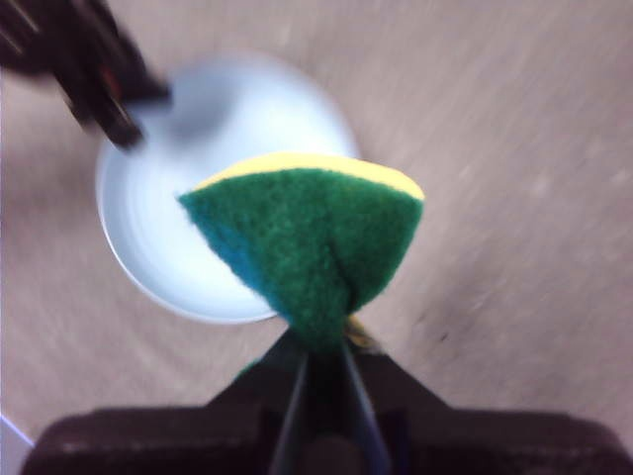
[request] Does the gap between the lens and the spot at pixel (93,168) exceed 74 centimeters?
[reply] nope
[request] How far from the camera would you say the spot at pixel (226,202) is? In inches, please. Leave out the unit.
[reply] 3.9
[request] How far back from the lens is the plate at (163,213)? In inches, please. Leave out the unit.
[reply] 16.0
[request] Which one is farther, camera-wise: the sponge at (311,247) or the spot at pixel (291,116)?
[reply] spot at pixel (291,116)
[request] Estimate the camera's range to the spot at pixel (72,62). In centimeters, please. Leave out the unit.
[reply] 29.3
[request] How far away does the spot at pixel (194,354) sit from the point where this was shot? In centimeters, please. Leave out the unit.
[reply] 36.5
